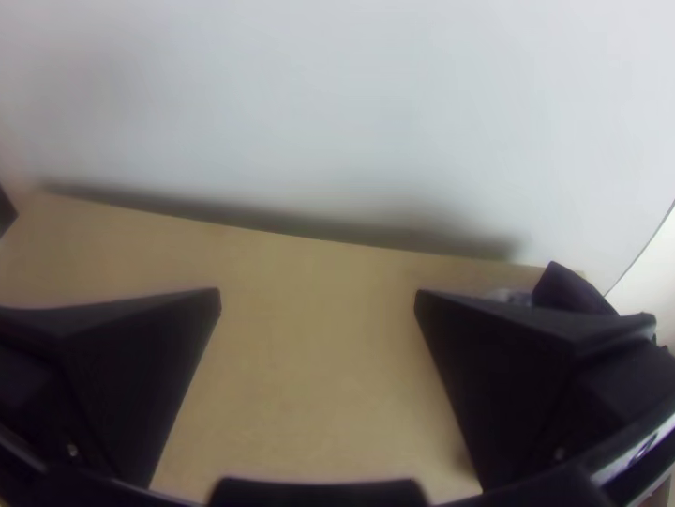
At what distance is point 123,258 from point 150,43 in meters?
0.36

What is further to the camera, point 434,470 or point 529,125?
point 529,125

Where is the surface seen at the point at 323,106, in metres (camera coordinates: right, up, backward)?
(-0.019, 0.217, -0.442)

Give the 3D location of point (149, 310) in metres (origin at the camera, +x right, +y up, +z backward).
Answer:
(-0.044, -0.015, -0.066)

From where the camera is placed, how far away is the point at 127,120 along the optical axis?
50.5 cm

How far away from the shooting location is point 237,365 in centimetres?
35.2

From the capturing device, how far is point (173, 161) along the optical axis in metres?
0.57

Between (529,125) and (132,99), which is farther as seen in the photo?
(132,99)

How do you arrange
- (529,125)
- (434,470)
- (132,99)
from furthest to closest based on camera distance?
(132,99), (529,125), (434,470)

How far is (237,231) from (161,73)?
0.31m

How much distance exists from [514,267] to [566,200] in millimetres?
192

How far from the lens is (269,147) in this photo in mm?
514

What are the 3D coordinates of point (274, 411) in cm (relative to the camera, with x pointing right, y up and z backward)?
(-6.6, -17.6, -32.0)

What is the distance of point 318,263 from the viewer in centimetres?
45.3

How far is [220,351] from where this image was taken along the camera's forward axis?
362mm

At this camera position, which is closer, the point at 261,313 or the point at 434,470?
the point at 434,470

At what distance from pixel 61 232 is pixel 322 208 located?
1.795 feet

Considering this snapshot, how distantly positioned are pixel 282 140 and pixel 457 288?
35.6cm

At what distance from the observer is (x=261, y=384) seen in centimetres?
33.9

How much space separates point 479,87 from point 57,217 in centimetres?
83.6

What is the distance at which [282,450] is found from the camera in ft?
0.95

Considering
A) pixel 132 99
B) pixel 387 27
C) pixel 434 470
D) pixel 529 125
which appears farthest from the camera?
pixel 132 99

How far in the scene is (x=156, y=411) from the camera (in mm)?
65
